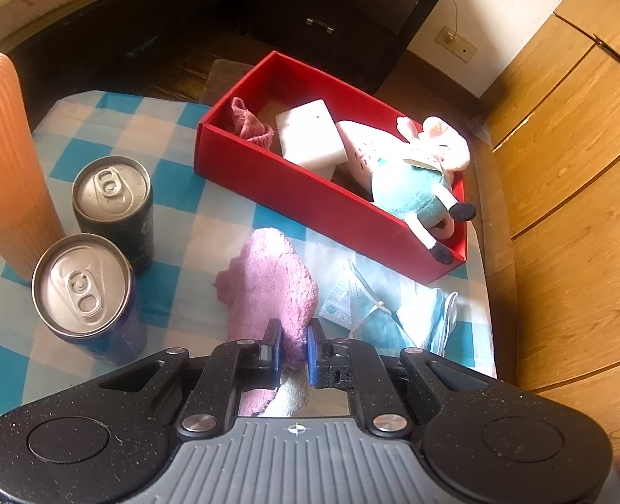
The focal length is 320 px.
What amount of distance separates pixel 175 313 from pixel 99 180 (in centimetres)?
11.9

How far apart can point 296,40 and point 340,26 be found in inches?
6.27

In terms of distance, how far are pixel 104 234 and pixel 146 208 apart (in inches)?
1.24

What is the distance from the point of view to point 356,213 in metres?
0.286

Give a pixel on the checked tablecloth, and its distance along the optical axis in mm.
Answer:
[176,202], 282 mm

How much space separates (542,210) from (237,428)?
85.2 centimetres

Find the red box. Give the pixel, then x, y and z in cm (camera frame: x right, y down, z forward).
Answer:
(297,189), at (-1.1, -5.5, 28.3)

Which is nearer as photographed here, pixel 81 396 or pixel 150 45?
pixel 81 396

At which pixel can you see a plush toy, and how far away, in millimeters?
(416, 176), 266 millimeters

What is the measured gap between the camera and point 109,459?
4.3cm

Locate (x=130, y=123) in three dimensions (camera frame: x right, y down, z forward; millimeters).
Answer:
(-198, -143, 299)

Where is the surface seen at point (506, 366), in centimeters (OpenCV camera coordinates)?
(42.7, 24.4, 57.5)

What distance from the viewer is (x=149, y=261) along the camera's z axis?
0.778ft

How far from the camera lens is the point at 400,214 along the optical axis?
0.914 feet

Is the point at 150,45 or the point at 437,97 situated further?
the point at 437,97

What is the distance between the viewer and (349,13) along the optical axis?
766 mm

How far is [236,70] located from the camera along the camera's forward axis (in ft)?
1.396

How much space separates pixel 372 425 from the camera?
6.1 centimetres

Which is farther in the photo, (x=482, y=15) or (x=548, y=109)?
(x=482, y=15)

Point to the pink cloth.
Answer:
(269, 291)

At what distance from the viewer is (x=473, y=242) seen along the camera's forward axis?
0.419 meters

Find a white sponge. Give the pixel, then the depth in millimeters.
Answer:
(310, 137), 308 millimeters

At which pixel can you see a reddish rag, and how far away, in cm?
(249,120), 28.2 cm
